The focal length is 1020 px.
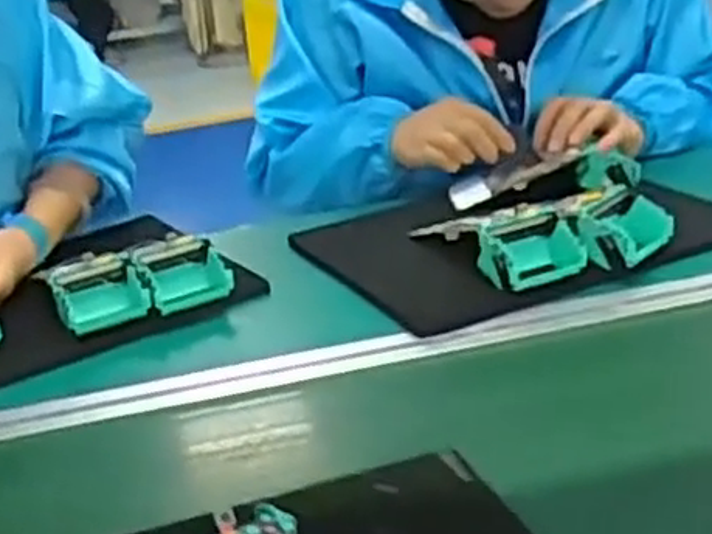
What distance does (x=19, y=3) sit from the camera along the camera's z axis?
3.064ft

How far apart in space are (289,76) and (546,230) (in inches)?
18.16

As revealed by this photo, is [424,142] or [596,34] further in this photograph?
[596,34]

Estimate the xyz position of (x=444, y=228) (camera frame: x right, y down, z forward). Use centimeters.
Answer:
(7.7, -3.3, 92.3)

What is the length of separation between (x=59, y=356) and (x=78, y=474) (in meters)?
0.111

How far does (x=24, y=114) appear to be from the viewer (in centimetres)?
93.4

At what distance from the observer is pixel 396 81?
3.758 feet

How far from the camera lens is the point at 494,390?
724 millimetres

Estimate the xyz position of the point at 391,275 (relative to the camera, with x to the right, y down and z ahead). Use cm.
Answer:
(3.1, 0.8, 90.9)

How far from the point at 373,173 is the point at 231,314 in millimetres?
335

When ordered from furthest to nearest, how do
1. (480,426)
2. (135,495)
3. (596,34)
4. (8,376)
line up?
(596,34), (135,495), (8,376), (480,426)

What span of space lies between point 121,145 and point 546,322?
0.463 m

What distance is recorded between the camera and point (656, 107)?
1.128 meters

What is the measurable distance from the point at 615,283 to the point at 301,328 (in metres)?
0.261

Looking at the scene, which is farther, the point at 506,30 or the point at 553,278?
the point at 506,30

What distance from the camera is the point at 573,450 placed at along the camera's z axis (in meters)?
0.686

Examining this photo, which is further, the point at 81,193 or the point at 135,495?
the point at 81,193

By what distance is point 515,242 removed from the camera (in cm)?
86.5

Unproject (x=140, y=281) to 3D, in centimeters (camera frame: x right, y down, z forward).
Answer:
(-17.9, 1.2, 83.5)

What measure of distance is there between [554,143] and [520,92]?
6.61 inches

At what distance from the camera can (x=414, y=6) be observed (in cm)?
112.3

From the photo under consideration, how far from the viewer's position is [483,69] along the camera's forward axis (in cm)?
114.5

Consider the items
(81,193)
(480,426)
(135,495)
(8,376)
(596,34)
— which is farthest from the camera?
(596,34)
